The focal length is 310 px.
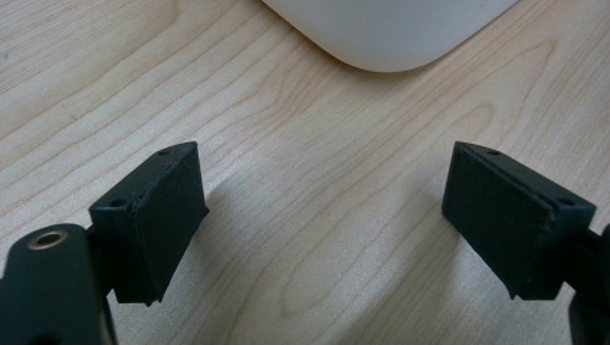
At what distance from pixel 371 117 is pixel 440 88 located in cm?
3.2

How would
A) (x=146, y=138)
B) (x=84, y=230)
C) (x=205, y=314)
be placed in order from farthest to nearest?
(x=146, y=138), (x=205, y=314), (x=84, y=230)

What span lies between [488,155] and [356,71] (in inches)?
2.62

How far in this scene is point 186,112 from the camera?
0.381 ft

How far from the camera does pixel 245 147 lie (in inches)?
4.37

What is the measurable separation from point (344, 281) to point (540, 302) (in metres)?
0.058

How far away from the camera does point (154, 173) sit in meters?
0.073

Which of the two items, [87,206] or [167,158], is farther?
[87,206]

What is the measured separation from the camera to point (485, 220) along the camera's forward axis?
0.077m

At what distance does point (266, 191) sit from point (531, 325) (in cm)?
8.8

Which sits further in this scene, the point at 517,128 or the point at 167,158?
the point at 517,128

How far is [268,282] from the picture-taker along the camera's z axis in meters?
0.093

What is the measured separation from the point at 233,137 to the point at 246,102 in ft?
0.051

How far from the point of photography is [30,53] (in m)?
0.127

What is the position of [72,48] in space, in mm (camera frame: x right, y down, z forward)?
(-96, -52, 128)

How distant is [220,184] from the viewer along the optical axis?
0.105 meters

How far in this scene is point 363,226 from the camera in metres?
0.100

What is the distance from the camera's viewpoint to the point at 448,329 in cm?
8.8

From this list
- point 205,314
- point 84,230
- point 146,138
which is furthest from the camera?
point 146,138

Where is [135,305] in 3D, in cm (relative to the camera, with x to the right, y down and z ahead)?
(-4.8, 3.8, 8.9)

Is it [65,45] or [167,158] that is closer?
[167,158]

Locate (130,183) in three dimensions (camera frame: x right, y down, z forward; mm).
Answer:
(-39, 3, 70)

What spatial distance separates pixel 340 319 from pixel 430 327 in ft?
0.085
